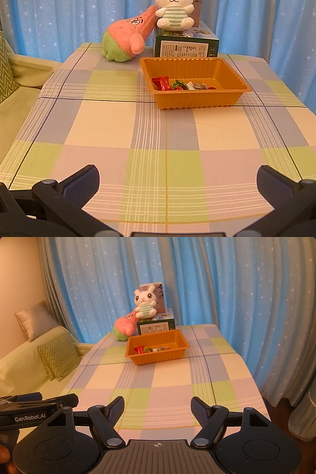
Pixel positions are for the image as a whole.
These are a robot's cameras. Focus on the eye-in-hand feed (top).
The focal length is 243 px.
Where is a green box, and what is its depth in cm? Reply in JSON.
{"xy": [186, 46], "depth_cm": 76.2}
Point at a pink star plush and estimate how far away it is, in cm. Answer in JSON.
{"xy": [128, 38], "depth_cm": 78.6}
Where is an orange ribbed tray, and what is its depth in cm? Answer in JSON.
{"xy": [195, 100], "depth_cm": 61.8}
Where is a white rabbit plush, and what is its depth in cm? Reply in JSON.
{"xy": [175, 4], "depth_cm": 72.5}
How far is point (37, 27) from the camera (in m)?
1.243
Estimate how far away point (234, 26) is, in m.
1.085
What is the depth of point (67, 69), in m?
0.755
